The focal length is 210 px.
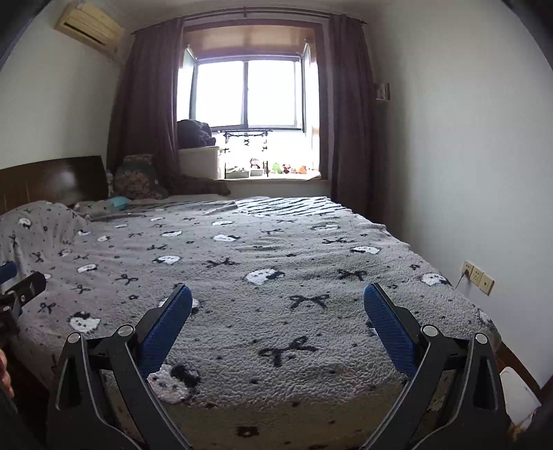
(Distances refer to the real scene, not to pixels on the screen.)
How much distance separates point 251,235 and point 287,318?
44.7 cm

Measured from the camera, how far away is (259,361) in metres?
0.26

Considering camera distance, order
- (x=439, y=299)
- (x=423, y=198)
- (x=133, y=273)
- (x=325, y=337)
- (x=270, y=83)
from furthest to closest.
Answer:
(x=270, y=83) > (x=423, y=198) > (x=133, y=273) > (x=439, y=299) > (x=325, y=337)

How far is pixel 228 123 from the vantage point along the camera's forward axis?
2310mm

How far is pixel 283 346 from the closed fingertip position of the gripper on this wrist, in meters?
0.21

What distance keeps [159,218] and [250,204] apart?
1.872 feet

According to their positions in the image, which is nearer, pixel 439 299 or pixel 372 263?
pixel 439 299

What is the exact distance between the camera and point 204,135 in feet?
6.07

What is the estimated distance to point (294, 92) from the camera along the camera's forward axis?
2273mm

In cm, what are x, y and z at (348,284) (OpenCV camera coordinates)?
(16.9, 13.1, 46.3)

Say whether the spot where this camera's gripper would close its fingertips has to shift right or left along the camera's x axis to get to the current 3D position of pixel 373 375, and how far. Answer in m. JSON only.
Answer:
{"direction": "right", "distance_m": 0.132}

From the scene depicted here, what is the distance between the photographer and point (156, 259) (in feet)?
1.92

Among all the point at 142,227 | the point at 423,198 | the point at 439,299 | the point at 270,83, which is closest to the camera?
the point at 439,299

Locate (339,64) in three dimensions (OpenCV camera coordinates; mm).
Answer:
(596, -1520, 1499)

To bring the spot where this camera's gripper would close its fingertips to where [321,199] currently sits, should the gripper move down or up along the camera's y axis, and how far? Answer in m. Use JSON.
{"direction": "up", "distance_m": 0.226}

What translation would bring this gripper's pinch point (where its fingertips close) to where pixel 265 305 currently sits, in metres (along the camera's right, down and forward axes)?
(-0.022, 0.115, 0.266)

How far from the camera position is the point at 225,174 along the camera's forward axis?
1.98m

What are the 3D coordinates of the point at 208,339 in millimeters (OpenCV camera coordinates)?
(-109, 182, 299)

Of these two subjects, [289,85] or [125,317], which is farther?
[289,85]

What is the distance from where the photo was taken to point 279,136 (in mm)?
2403

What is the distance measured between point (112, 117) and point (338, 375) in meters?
2.42

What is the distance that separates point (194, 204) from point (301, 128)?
169.2 cm

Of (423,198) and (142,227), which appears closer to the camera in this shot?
(142,227)

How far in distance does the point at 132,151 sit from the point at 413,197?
2.45m

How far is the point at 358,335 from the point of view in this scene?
0.981ft

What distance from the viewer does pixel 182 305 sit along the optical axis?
0.324 ft

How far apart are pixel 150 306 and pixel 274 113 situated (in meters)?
2.51
